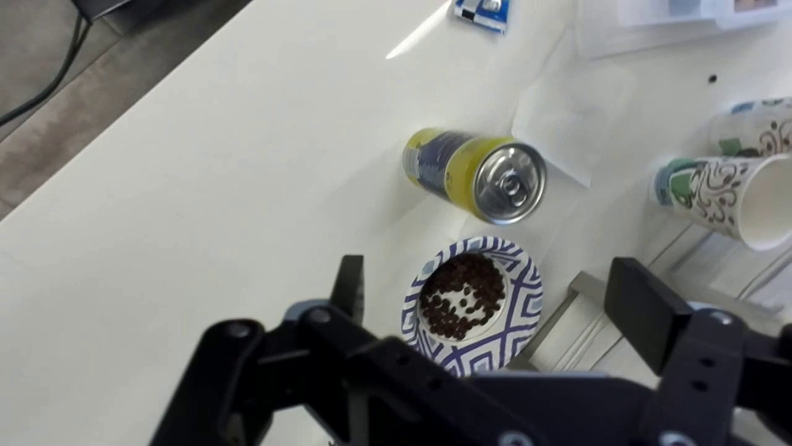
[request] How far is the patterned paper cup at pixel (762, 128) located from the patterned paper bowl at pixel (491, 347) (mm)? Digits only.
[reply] 354
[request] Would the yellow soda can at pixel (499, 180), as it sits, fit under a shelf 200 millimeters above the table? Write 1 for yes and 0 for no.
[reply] 1
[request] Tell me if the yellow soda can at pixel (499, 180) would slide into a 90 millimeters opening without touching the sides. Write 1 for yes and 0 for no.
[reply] 1
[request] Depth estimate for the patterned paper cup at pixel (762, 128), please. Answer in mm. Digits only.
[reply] 461
